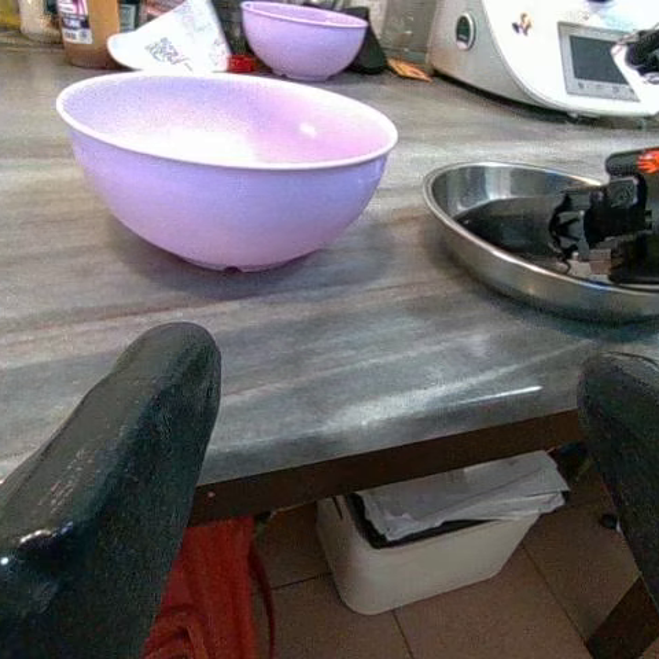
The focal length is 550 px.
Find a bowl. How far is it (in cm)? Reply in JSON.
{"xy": [243, 172], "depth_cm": 19.4}
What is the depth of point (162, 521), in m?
0.073
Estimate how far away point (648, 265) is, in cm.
23.7
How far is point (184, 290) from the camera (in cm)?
23.8
